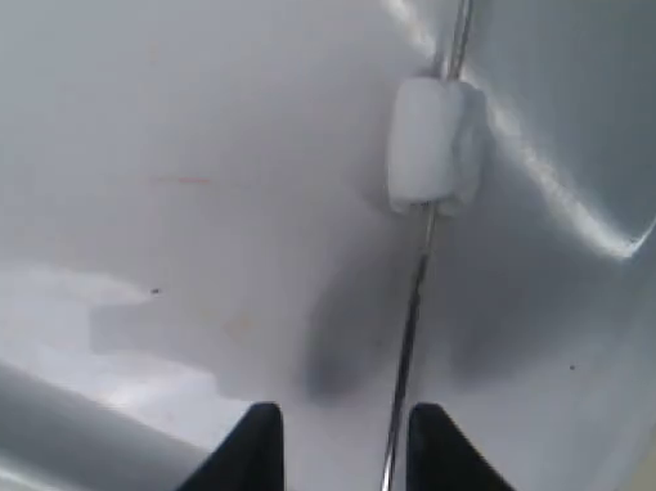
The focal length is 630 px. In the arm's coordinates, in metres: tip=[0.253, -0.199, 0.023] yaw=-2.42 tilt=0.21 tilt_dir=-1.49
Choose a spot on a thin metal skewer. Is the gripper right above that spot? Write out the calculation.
Thin metal skewer: pixel (453, 64)
Spot straight below the gripper: (333, 394)
Gap right in the picture ~ 0.024 m
Gap up in the picture ~ 0.073 m
Picture right, in the arm's axes = (cos(yaw), sin(yaw)) = (cos(-2.42), sin(-2.42)) = (-0.751, -0.661)
Picture up, in the arm's axes = (-sin(yaw), cos(yaw)) = (0.661, -0.751)
Move = gap right * picture right + gap up * picture up = 0.024 * (-0.751, -0.661) + 0.073 * (0.661, -0.751) = (0.030, -0.071) m
Target = tip + move = (0.253, -0.199) + (0.030, -0.071) = (0.283, -0.270) m
Length of the move = sqrt(0.030**2 + (-0.071)**2) = 0.077 m
Lined up (within 0.02 m)? 0.077 >= 0.02, so no
